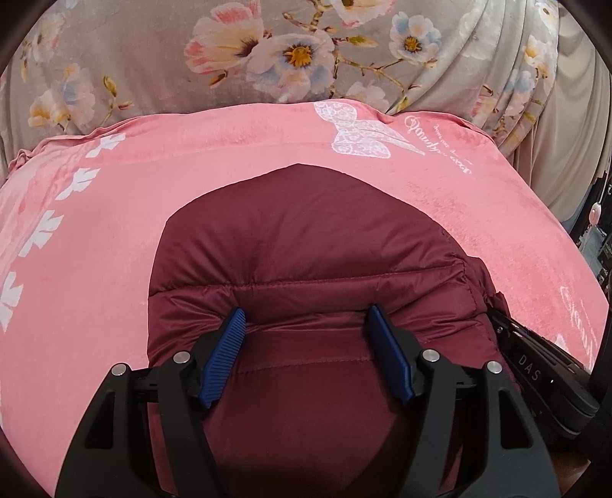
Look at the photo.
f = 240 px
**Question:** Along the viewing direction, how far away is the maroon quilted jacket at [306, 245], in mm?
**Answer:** About 118 millimetres from the camera.

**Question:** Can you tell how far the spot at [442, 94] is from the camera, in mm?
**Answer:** Estimated at 493 millimetres.

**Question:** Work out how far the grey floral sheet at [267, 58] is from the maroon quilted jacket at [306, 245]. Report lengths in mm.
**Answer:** ~521 millimetres

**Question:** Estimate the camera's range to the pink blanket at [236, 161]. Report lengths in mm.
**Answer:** Close to 342 millimetres.

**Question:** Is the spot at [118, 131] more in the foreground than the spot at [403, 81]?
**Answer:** Yes

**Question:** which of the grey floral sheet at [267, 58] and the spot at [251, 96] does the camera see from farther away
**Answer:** The spot at [251, 96] is deeper.

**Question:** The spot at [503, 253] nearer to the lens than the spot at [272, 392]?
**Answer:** No

